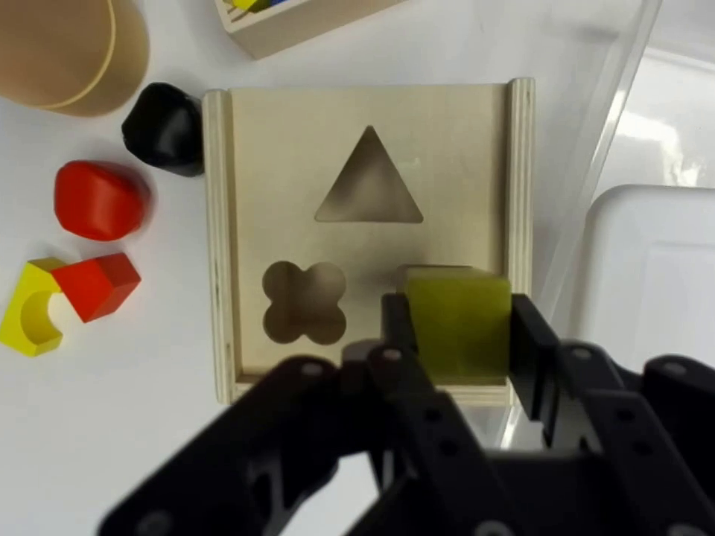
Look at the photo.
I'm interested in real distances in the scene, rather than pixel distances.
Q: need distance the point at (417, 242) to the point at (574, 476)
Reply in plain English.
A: The estimated distance from the point at (574, 476) to the point at (417, 242) is 16.2 cm.
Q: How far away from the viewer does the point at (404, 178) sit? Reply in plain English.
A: In this image, the depth of the point at (404, 178) is roughly 24.3 cm.
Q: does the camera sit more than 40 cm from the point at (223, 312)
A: no
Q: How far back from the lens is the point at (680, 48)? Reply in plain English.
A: The point at (680, 48) lies at roughly 35.0 cm from the camera.
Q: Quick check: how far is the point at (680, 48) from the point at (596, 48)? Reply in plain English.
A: The actual distance between the point at (680, 48) and the point at (596, 48) is close to 5.1 cm.
